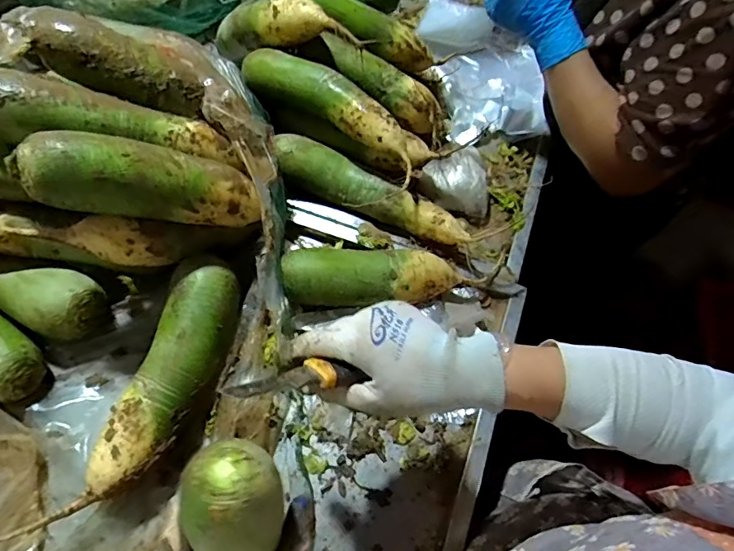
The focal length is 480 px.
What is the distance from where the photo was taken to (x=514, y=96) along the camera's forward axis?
2.585 feet

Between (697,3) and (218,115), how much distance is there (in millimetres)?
502

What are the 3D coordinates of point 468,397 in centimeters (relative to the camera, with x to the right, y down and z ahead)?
(6.8, 8.2, 31.9)

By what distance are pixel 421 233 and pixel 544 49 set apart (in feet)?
0.87

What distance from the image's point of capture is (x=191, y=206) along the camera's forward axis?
0.47 meters

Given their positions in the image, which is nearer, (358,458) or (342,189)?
(358,458)

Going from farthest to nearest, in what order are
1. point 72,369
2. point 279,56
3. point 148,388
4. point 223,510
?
point 279,56 → point 72,369 → point 148,388 → point 223,510

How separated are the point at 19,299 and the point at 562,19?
68.1 cm

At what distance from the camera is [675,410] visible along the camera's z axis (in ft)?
1.07

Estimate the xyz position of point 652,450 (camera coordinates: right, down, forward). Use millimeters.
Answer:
(208, 127, 346)

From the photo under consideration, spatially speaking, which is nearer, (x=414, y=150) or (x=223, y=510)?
(x=223, y=510)

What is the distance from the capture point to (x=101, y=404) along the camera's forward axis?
0.51 m

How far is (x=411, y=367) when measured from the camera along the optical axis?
0.32 m

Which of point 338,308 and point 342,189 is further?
point 342,189

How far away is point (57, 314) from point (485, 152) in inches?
23.44

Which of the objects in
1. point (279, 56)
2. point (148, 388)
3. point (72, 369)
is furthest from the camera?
point (279, 56)

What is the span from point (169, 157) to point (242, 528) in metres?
0.35

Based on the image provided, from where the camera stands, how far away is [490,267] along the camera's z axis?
61.1 centimetres

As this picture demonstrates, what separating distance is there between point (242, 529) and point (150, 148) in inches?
13.91

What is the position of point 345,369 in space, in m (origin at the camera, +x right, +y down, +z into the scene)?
(-0.015, 0.065, 0.330)

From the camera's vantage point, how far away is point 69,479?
0.48m

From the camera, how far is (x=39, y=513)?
46.2 centimetres

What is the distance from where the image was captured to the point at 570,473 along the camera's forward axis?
53.3cm
